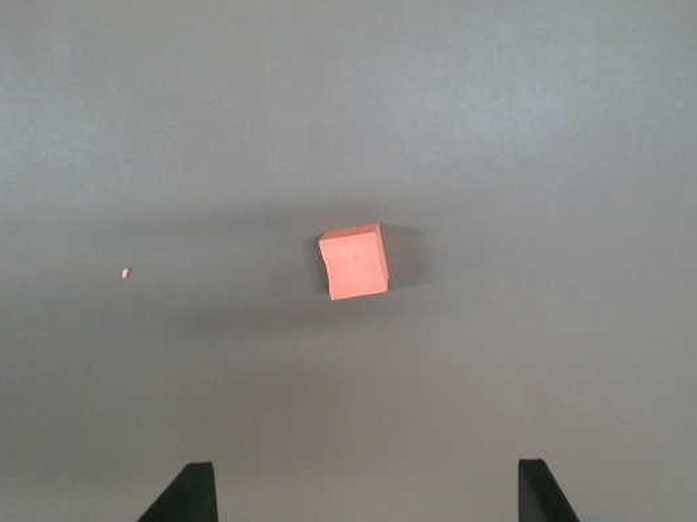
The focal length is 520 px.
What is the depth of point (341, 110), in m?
0.536
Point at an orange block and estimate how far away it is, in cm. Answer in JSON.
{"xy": [352, 251], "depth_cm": 51.4}
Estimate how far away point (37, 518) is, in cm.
67.7
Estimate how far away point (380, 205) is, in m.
0.560
